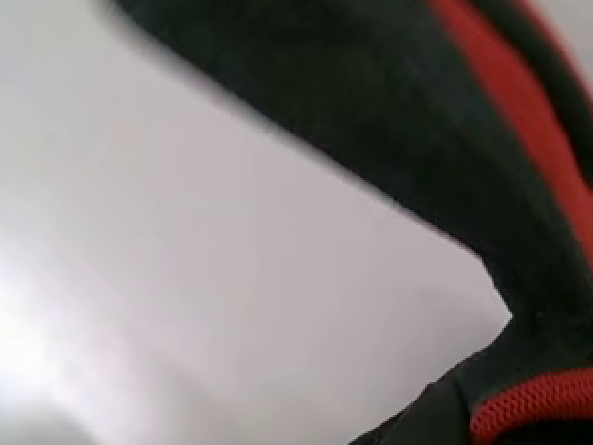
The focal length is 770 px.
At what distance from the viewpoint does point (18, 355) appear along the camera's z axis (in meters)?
0.431

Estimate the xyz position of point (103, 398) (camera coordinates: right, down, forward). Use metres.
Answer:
(-0.098, 0.091, 0.405)

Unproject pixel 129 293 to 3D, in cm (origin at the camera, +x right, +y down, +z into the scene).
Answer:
(-8.6, 3.8, 41.3)

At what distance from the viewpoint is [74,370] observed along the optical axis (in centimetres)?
41.5

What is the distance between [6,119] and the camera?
47.1 cm

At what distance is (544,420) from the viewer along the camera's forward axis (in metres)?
0.085

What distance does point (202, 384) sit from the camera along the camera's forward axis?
1.263 ft

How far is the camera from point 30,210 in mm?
449

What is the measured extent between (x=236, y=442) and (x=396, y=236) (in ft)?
0.414

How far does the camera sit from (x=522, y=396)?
0.087 meters

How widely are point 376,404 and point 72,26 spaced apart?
282 mm

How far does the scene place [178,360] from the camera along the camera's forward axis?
393 millimetres

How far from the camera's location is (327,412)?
35.6 cm

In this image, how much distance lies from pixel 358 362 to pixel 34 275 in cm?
19.3

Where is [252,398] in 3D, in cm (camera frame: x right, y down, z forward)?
(-2.1, 8.6, 37.3)

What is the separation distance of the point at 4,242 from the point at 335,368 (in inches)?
8.25
